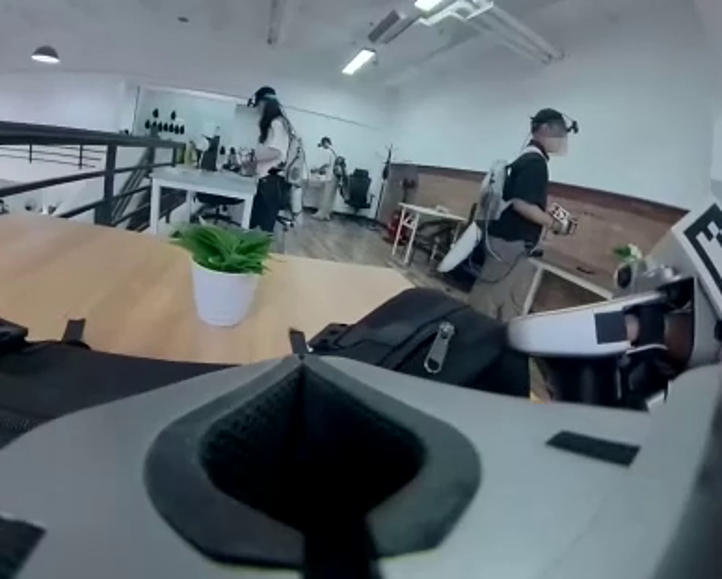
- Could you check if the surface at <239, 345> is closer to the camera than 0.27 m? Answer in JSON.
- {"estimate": false}
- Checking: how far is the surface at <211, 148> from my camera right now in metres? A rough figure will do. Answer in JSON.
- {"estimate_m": 2.3}
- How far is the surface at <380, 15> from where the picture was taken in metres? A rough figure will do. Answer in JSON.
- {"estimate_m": 2.9}
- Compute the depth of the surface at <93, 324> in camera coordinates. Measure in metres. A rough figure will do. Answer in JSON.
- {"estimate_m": 0.3}
